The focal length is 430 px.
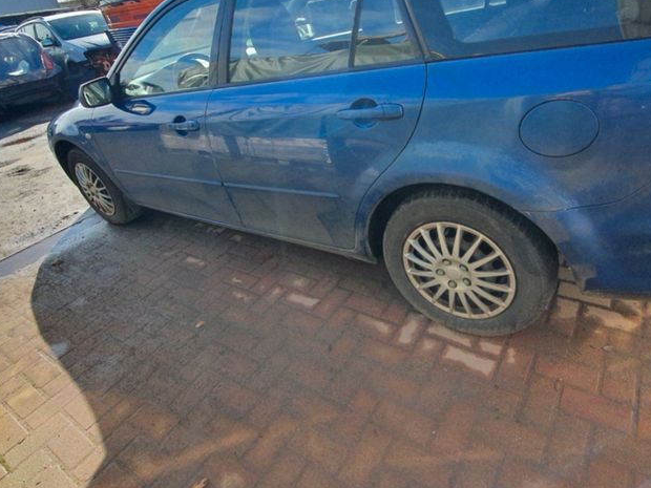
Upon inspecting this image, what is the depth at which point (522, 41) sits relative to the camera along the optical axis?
4.67ft

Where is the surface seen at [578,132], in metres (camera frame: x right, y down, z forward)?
(0.86, -0.38, 1.36)

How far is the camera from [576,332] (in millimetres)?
2014

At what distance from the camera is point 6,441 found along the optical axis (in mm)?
2397

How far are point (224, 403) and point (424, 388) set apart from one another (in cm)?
97

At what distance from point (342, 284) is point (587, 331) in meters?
1.37

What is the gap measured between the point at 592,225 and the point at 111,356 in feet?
8.59

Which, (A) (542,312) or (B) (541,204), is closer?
(B) (541,204)

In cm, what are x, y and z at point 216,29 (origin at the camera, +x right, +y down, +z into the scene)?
(-59, -120, 241)

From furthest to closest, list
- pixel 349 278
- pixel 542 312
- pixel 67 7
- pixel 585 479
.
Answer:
pixel 67 7
pixel 349 278
pixel 542 312
pixel 585 479

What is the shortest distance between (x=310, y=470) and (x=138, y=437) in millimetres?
876

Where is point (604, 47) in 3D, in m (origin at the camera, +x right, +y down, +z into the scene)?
(0.90, -0.64, 1.27)

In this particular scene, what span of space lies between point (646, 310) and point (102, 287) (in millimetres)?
3503

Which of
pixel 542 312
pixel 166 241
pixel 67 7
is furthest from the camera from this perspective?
pixel 67 7

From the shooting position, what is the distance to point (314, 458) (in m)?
1.87

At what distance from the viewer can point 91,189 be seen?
4107mm

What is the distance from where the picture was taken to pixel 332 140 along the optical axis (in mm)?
1992

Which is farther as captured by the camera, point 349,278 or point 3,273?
point 3,273

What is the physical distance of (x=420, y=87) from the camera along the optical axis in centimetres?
165

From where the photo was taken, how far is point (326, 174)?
7.00 ft

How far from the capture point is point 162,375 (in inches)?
98.0

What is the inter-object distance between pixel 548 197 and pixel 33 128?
10216 millimetres
